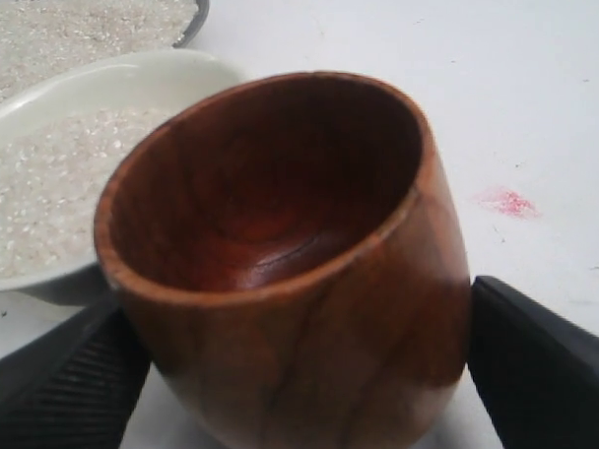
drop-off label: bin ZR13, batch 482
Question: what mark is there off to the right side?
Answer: a small reddish-pink smudge

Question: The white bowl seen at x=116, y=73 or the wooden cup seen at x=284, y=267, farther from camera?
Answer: white bowl

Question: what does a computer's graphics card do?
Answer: it works out the images that get shown on the screen.

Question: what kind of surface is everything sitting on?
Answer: a plain white surface

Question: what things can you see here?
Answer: a wooden cup, two containers of pale grains, dark gripper fingers

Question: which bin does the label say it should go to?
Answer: ZR13

